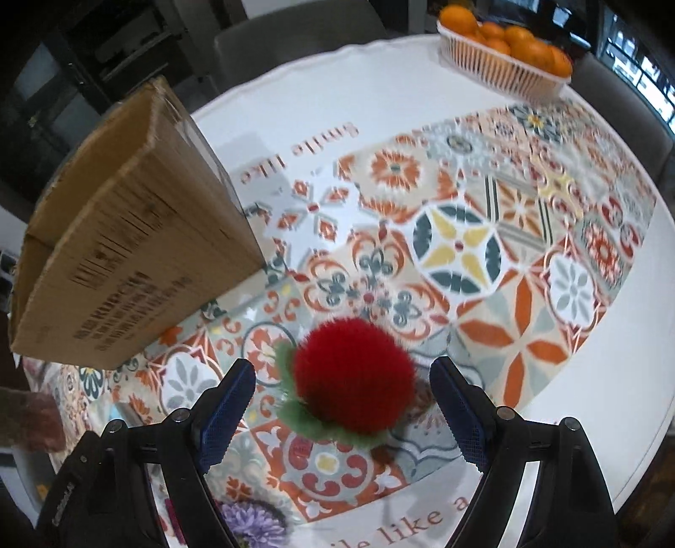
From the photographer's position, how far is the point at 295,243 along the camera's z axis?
0.221m

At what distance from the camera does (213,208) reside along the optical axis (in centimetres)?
13.3

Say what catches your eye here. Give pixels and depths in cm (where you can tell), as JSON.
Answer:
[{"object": "round white bench", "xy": [633, 320]}, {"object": "patterned worktop", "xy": [484, 261], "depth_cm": 19.8}]

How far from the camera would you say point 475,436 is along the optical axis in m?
0.068

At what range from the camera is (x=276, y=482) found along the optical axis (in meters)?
0.167

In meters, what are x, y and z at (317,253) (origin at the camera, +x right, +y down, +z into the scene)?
(-0.020, -0.031, 0.216)

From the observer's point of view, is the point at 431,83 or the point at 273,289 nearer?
the point at 273,289

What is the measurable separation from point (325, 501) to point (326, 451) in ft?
0.162

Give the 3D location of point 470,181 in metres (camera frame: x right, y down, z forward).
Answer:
(0.129, -0.108, 0.221)

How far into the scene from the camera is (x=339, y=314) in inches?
7.87

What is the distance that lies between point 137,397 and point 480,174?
43.3 cm

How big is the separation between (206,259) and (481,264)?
214mm

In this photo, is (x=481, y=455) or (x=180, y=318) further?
(x=180, y=318)

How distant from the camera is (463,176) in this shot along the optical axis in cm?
22.3

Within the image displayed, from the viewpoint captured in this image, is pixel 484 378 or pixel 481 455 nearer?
pixel 481 455

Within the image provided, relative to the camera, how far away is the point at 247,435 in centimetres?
18.0

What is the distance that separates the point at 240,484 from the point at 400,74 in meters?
0.543

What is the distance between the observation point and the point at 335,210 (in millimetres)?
226
